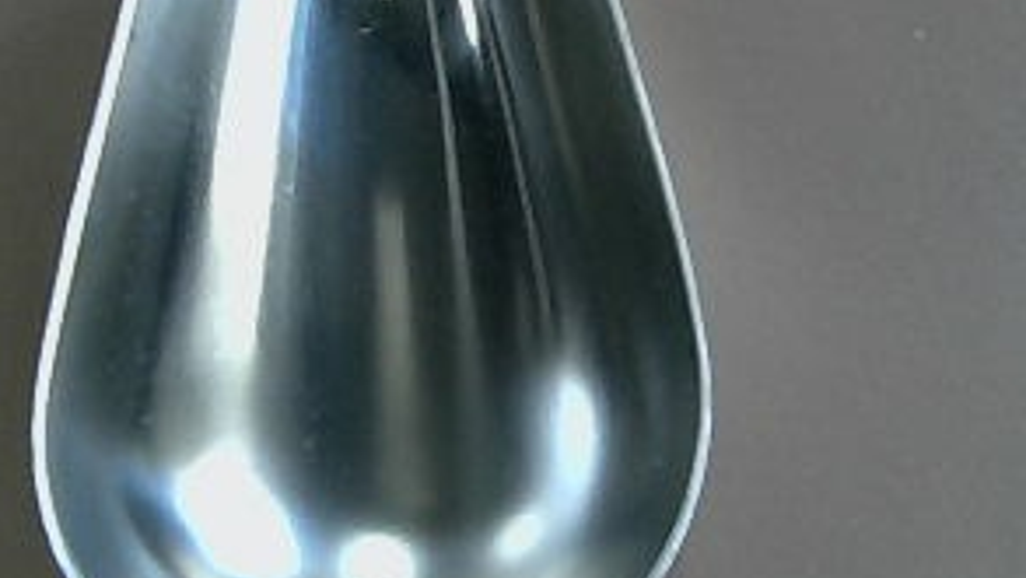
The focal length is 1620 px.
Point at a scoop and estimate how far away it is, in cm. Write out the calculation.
Location: (372, 390)
Endpoints: (36, 479), (698, 479)
Size in pixels = 698 - 36 = 662 px
Physical size ≈ 9.4 cm
Distance from the camera = focal length · physical size / size in pixels = 1620 · 9.4 / 662 = 23.0 cm
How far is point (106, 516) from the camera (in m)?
0.234
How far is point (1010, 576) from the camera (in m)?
0.262
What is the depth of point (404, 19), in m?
0.268
